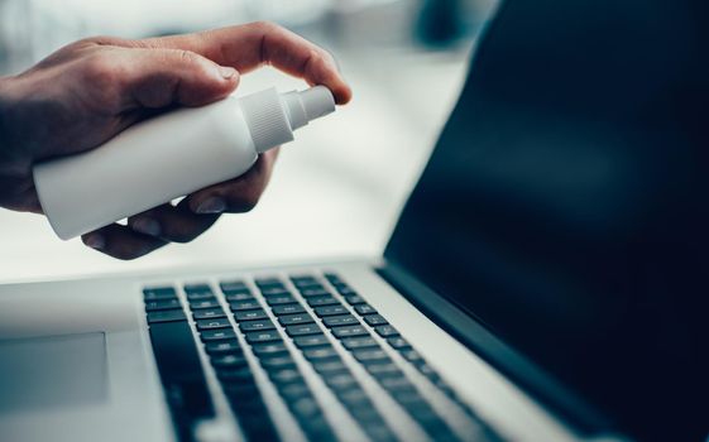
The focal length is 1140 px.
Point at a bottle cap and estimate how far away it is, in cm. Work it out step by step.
Pixel: (283, 114)
Edges: (249, 125), (333, 96)
Size in pixels = √((333 - 249)² + (125 - 96)²) = 89 px
Actual size ≈ 4.4 cm
Distance = focal length · actual size / size in pixels = 1140 · 4.4 / 89 = 56.4 cm
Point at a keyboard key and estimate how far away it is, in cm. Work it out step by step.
Pixel: (181, 370)
Edges: (164, 322), (197, 419)
Size in pixels = √((197 - 164)² + (419 - 322)²) = 102 px
Actual size ≈ 4.6 cm
Distance = focal length · actual size / size in pixels = 1140 · 4.6 / 102 = 51.4 cm
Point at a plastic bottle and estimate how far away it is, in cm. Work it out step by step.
Pixel: (171, 157)
Edges: (42, 207), (330, 96)
Size in pixels = √((330 - 42)² + (207 - 96)²) = 309 px
Actual size ≈ 15.1 cm
Distance = focal length · actual size / size in pixels = 1140 · 15.1 / 309 = 55.7 cm
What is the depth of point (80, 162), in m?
0.557
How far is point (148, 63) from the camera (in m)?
0.571
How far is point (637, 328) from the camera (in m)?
0.491
